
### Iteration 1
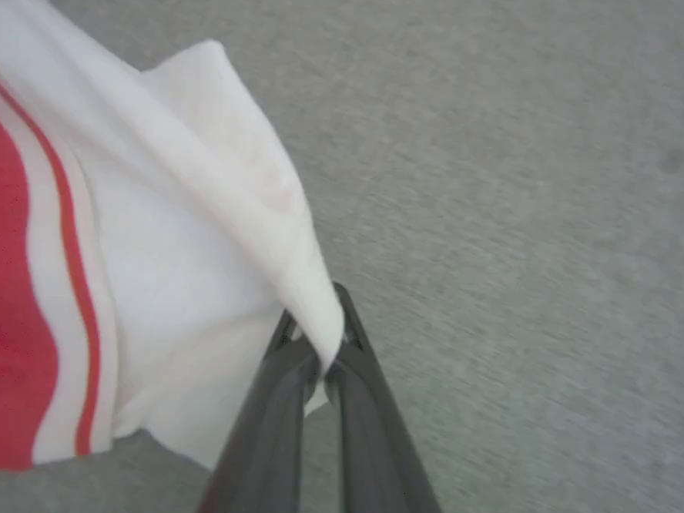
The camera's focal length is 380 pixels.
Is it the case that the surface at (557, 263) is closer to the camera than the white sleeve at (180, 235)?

No

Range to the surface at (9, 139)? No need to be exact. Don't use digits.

Nine centimetres


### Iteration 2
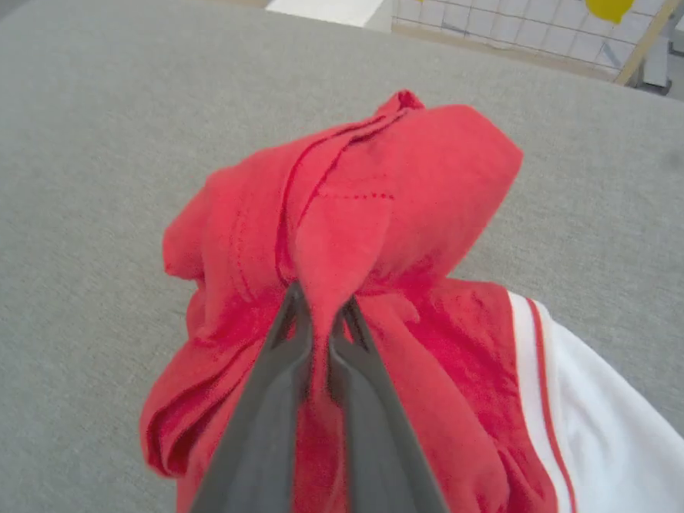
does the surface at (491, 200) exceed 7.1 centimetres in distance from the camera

Yes

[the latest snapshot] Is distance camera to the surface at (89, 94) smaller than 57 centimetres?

Yes

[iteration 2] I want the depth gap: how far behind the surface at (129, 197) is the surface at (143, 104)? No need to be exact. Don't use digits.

Five centimetres

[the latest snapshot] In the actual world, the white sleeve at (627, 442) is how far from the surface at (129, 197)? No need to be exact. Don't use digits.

Thirty-one centimetres

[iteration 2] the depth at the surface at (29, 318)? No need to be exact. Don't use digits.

Twenty-two centimetres

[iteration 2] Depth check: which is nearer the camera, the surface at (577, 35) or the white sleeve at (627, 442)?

The white sleeve at (627, 442)

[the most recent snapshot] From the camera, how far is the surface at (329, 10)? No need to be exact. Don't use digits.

Seventy-four centimetres

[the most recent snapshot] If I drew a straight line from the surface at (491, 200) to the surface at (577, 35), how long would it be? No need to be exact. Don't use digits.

Seventy-nine centimetres

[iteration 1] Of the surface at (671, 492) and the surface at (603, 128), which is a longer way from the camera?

The surface at (603, 128)

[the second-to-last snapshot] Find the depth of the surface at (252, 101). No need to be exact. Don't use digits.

Eleven centimetres

